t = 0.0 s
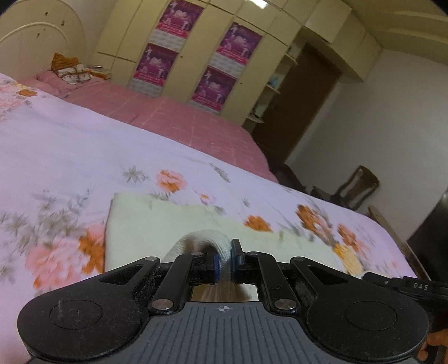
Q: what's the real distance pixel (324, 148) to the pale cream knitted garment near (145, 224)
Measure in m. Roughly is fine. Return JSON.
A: {"estimate_m": 3.2}
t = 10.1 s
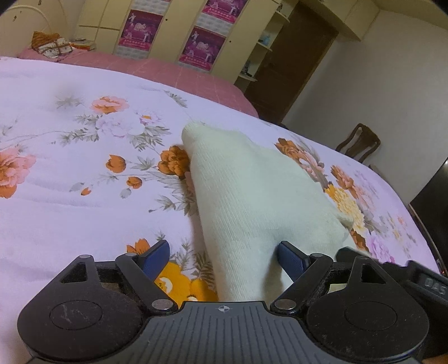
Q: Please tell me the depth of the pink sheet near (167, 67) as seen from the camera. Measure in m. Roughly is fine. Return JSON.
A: {"estimate_m": 1.4}
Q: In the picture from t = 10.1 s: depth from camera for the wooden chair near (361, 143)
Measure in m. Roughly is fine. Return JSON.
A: {"estimate_m": 1.9}
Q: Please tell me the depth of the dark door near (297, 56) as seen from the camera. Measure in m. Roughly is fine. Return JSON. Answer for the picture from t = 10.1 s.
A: {"estimate_m": 2.5}
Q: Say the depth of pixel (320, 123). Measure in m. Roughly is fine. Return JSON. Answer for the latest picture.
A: {"estimate_m": 2.6}
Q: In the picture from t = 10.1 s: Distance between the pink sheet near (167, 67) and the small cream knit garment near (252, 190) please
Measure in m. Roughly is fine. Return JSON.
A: {"estimate_m": 1.7}
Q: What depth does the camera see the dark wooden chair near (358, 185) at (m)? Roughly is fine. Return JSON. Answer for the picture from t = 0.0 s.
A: {"estimate_m": 2.1}
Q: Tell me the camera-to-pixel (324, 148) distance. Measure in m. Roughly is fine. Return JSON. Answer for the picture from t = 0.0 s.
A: {"estimate_m": 2.9}
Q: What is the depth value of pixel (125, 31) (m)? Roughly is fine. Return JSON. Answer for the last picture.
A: {"estimate_m": 1.5}
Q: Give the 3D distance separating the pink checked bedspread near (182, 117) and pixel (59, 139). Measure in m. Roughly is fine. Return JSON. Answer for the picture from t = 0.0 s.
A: {"estimate_m": 1.3}
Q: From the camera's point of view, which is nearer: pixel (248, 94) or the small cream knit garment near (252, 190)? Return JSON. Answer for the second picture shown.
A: {"estimate": "small cream knit garment near (252, 190)"}
